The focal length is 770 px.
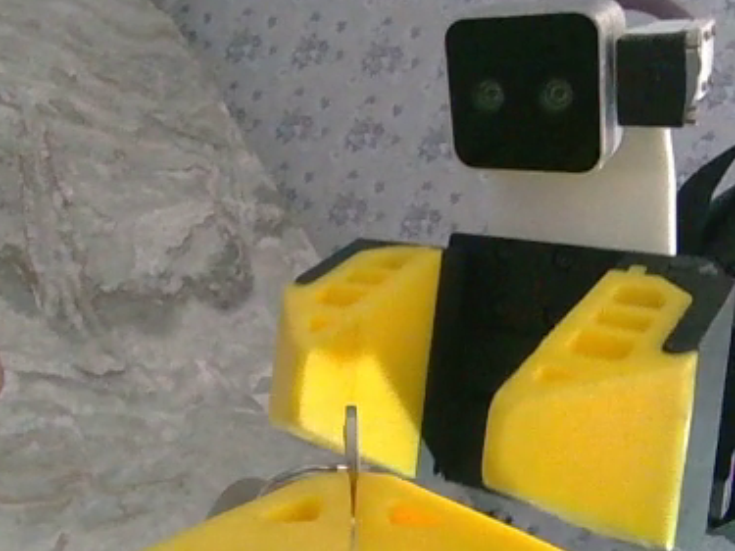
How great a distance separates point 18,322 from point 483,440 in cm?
33.0

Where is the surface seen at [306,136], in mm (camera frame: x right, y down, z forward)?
(-71, -161, 883)

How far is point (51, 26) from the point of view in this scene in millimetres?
636

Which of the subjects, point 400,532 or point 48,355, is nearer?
point 400,532

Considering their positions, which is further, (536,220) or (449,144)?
(449,144)

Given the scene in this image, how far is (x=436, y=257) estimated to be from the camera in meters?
0.194

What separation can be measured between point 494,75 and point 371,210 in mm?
670

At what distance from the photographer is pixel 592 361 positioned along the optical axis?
0.444 ft

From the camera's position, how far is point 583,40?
0.606 ft

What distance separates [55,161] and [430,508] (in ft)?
1.742

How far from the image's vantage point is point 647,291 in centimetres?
16.4

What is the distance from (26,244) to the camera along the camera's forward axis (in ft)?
1.573

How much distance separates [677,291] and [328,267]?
7.8 cm

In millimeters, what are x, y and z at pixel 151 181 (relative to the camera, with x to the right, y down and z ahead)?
(-181, -79, 636)

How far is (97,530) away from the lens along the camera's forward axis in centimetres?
41.3

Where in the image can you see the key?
(349, 442)

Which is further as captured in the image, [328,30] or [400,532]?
[328,30]

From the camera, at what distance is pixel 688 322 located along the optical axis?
0.146 meters
